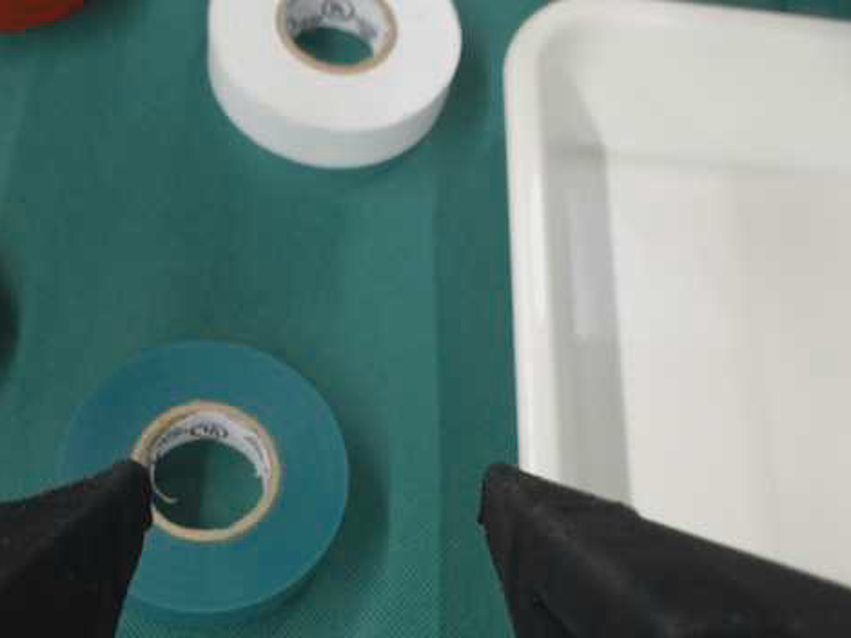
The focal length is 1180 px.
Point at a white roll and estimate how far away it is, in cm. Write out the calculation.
Pixel: (331, 116)
Edges: (213, 84), (449, 84)
Span in pixels = 449 − 213 = 236 px
Physical span ≈ 7.1 cm
Depth = focal length × physical span / span in pixels = 1180 × 7.1 / 236 = 35.5 cm
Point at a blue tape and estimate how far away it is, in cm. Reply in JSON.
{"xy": [189, 580], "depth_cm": 28.4}
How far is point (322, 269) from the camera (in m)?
0.343
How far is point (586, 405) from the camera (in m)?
0.334
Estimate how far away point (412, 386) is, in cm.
33.1
